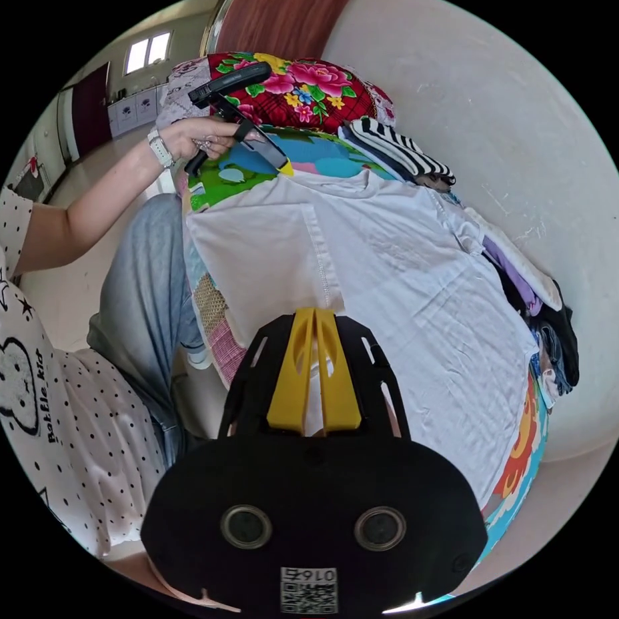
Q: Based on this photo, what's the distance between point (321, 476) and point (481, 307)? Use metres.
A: 0.476 m
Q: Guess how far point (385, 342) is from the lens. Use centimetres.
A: 21.8 cm
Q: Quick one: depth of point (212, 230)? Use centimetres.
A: 22.9 cm
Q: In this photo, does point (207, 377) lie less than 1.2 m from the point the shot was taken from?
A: yes
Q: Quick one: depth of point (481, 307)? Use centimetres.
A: 31.5 cm
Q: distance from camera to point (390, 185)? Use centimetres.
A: 42.7 cm
